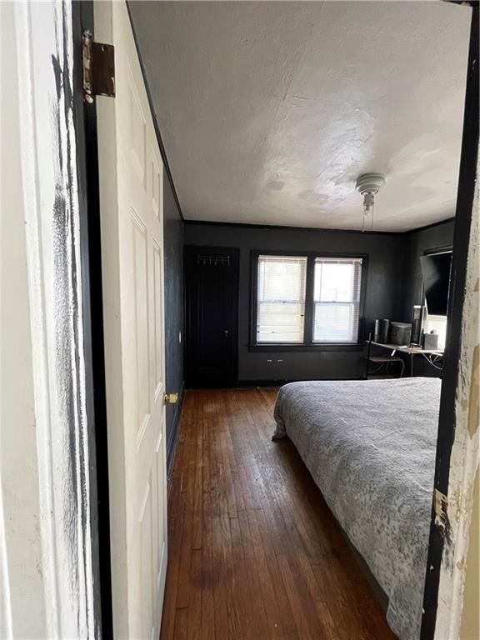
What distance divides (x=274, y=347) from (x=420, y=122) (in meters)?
3.27

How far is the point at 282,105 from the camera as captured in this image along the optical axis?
5.21 feet

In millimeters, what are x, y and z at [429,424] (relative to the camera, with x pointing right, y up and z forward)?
(1260, -695, 1878)

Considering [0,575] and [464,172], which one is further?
[464,172]

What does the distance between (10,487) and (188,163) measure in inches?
96.3

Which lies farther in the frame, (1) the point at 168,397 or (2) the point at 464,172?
(1) the point at 168,397

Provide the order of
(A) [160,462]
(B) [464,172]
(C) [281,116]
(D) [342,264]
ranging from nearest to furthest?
1. (B) [464,172]
2. (A) [160,462]
3. (C) [281,116]
4. (D) [342,264]

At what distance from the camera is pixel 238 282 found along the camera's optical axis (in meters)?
4.35

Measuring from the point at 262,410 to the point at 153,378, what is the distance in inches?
109

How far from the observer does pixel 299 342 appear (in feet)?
15.0

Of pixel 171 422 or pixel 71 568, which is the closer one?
pixel 71 568

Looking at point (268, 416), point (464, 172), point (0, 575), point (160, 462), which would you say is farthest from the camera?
point (268, 416)

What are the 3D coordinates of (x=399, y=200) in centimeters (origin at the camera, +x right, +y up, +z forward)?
(175, 131, 310)

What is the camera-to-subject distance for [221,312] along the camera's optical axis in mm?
4340

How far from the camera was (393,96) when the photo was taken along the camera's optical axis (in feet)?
4.91

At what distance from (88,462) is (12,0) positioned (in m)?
0.69

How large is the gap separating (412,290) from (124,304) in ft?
15.9

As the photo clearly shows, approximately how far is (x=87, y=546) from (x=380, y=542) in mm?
1283

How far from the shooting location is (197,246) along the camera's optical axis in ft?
13.7

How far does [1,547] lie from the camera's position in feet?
1.18

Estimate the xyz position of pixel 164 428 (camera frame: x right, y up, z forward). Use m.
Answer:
(-0.37, -0.53, 1.37)

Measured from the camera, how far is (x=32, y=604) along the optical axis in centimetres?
39

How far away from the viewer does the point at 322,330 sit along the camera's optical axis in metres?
4.63
